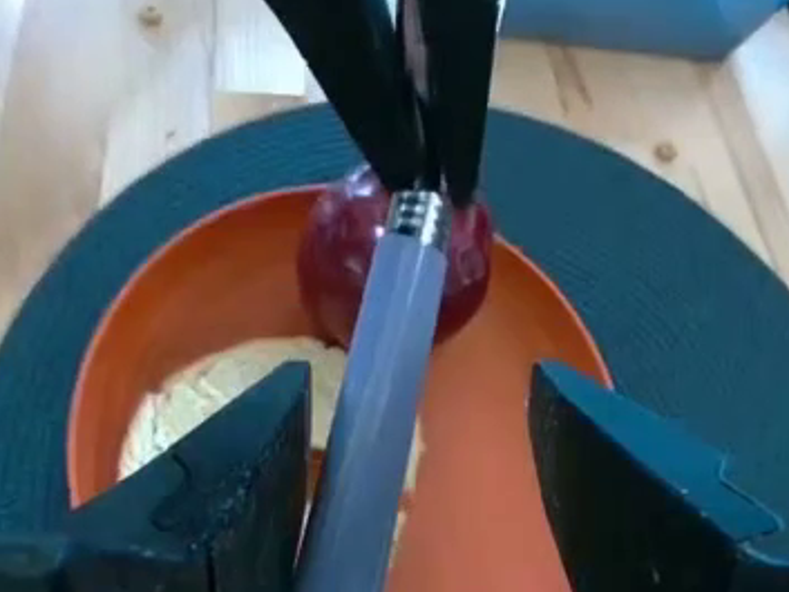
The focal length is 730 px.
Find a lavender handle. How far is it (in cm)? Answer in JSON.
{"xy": [340, 570], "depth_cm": 9.4}
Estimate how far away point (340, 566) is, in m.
0.09
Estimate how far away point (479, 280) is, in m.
0.24
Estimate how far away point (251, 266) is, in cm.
29.6
